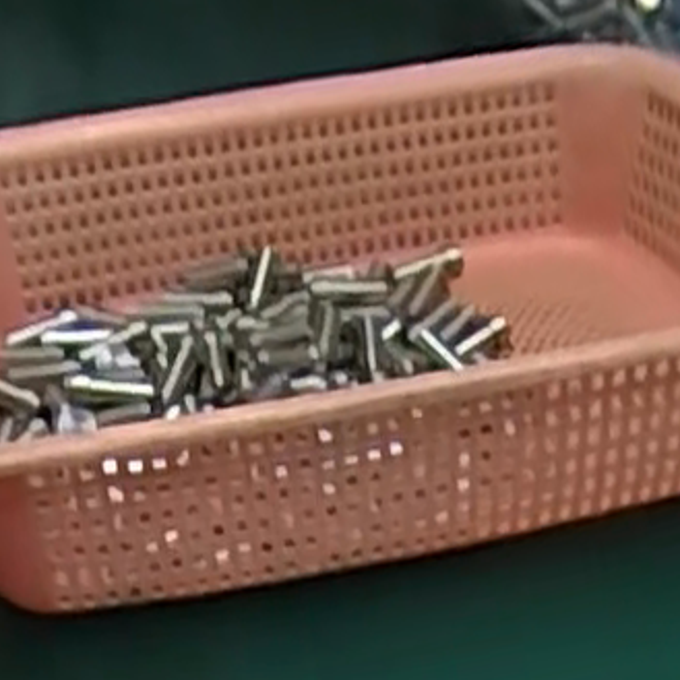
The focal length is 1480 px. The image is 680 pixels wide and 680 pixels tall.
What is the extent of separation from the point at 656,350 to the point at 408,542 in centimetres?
8.9

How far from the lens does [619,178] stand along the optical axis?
545 millimetres

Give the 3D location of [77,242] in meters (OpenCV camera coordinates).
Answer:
(-0.069, -0.025, 0.395)

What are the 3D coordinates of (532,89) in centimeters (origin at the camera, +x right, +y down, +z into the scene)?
(7.0, -8.9, 54.6)

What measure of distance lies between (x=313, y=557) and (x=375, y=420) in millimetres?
60

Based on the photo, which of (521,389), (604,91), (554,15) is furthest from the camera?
(554,15)

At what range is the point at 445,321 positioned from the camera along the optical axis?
52.0 cm

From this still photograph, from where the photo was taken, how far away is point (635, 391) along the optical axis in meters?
0.390

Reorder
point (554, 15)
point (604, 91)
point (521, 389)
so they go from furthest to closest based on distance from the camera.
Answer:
point (554, 15)
point (604, 91)
point (521, 389)

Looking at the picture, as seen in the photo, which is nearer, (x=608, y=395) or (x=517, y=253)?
(x=608, y=395)

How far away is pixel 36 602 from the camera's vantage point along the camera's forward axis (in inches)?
16.20

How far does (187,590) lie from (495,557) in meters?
0.089

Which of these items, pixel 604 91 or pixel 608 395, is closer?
pixel 608 395

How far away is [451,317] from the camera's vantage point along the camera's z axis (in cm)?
51.9

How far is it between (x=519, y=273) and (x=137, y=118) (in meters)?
0.153

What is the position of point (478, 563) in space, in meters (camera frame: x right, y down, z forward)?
(0.040, 0.064, 0.421)

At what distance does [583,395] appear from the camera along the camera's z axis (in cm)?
38.7

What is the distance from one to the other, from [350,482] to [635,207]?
201 millimetres

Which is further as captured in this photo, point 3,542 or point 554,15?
point 554,15

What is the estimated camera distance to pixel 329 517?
400 millimetres

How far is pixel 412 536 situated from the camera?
411 millimetres

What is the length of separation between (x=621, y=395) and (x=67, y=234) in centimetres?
15.1

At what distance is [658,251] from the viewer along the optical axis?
0.525 m
